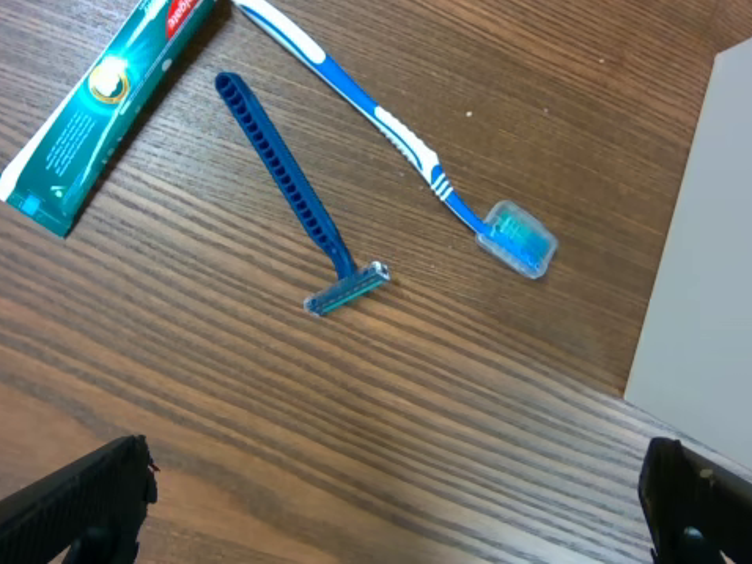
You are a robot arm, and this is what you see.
A robot computes the horizontal offset from the toothbrush @ (414,155) to the toothpaste tube @ (107,107) in image pixels, with x increasing rightward. Is that offset positive or negative?

negative

From the camera's view, which side of the toothpaste tube @ (107,107) should you push, right or left, to slide it away from the blue razor @ (290,192)?

right

In the camera image, which way should you move to go from the blue razor @ (290,192) toward the toothbrush @ (414,155), right or left?

right

